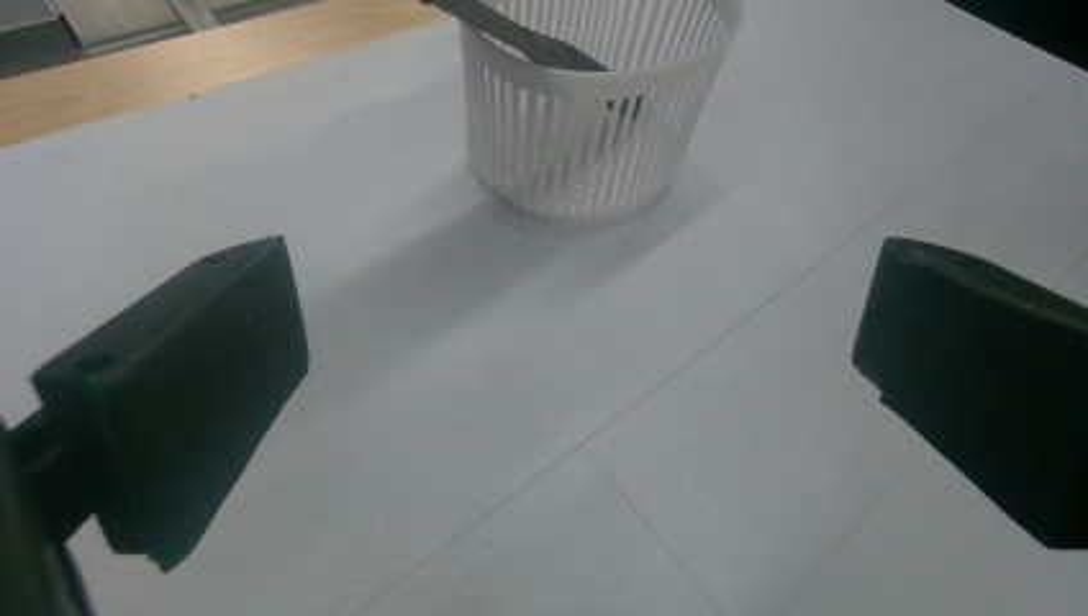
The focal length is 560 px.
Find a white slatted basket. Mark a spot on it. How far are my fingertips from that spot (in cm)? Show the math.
Where the fingertips would meet: at (568, 284), depth ≈ 10.8 cm
White slatted basket: at (578, 134), depth ≈ 24.3 cm
Forward = object depth − fingertip depth = 24.3 − 10.8 = 13.5 cm
Right of the fingertips ≈ 1.0 cm
Down from the fingertips ≈ -7.1 cm
Total distance = √(forward² + right² + down²) = √(13.5² + 1.0² + (-7.1)²) = 15.3 cm
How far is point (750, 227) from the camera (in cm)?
31.3
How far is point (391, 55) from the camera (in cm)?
36.8
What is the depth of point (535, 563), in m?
0.203
